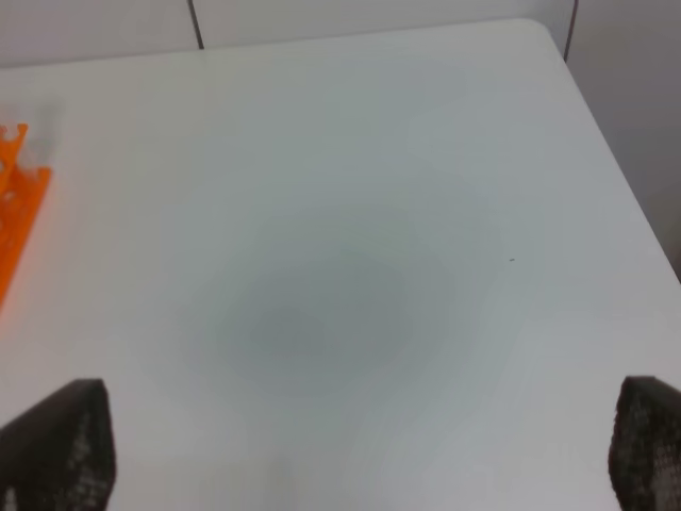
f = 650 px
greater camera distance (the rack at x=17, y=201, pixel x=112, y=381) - The rack at x=17, y=201
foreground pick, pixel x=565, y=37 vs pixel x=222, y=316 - Pixel x=222, y=316
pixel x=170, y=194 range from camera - 52.0cm
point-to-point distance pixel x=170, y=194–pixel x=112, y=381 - 17.0cm
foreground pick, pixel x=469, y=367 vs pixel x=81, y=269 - Pixel x=469, y=367
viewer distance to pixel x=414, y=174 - 52.0cm
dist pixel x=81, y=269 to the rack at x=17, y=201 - 8.7cm
